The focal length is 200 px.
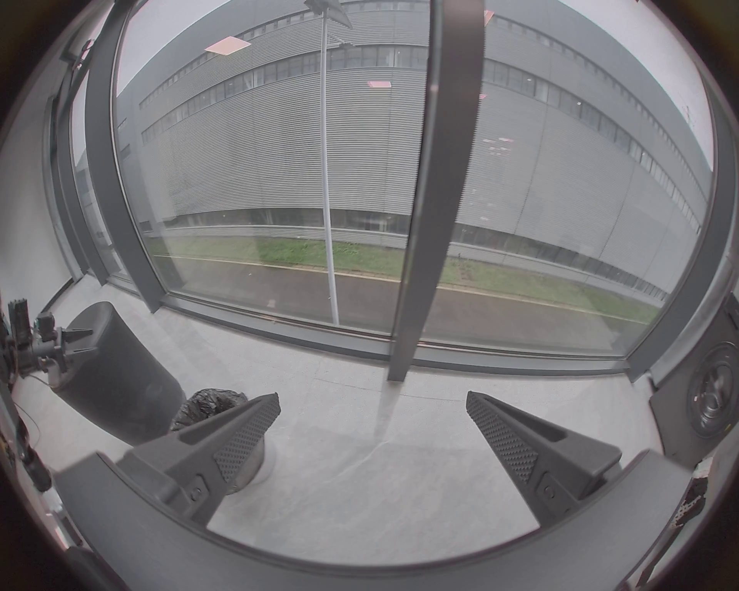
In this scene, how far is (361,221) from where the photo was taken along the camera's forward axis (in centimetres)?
52.0

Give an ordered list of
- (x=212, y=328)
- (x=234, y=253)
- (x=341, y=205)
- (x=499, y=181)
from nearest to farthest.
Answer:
(x=499, y=181) < (x=341, y=205) < (x=234, y=253) < (x=212, y=328)

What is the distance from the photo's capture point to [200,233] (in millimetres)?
632

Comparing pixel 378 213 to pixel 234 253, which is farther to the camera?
pixel 234 253

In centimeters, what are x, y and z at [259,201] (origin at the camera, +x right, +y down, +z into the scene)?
(-32.8, -28.7, 52.3)

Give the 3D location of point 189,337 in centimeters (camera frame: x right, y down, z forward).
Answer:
(-88.6, 20.3, 77.2)

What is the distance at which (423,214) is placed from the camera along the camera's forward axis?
0.323 m

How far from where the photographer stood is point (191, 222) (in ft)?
1.985

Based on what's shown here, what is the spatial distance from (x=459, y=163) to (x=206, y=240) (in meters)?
0.880

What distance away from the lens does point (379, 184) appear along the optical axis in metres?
0.451

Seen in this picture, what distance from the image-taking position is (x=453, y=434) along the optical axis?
538 mm

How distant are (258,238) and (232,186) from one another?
0.190 metres

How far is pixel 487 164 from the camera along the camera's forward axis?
0.358m

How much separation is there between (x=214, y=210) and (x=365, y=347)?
0.748m

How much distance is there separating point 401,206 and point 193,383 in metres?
0.987

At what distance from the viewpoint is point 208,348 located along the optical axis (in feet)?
2.429

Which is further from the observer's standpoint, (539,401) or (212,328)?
(212,328)

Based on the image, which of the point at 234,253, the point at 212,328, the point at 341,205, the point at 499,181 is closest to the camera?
the point at 499,181

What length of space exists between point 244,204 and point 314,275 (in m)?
0.328

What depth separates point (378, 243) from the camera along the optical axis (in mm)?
551

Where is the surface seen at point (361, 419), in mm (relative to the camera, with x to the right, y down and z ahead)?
(-24, 396, 585)

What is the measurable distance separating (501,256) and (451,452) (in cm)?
60.4

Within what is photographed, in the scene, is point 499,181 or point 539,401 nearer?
point 499,181
